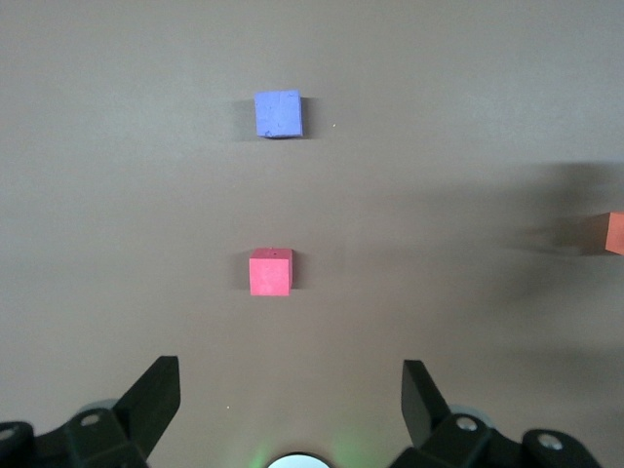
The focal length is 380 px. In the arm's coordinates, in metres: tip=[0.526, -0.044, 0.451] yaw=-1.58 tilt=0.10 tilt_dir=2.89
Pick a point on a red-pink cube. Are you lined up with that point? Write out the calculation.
Red-pink cube: at (271, 272)
Spot straight below the gripper: (315, 225)
Offset right in the image ≈ -0.065 m
Offset up in the image ≈ -0.063 m
Image right, in the arm's axes = (cos(yaw), sin(yaw)) = (cos(-1.58), sin(-1.58)) = (-0.009, -1.000)
Image up, in the arm's axes = (-sin(yaw), cos(yaw)) = (1.000, -0.009)
Move = offset right × image right + offset up × image up = -0.065 × (-0.009, -1.000) + (-0.063) × (1.000, -0.009) = (-0.062, 0.066) m
Goal = tip + move = (0.526, -0.044) + (-0.062, 0.066) = (0.464, 0.022) m
Length of the move = √((-0.062)² + 0.066²) = 0.091 m
Lined up (within 0.02 m)? 0.091 ≥ 0.02, so no
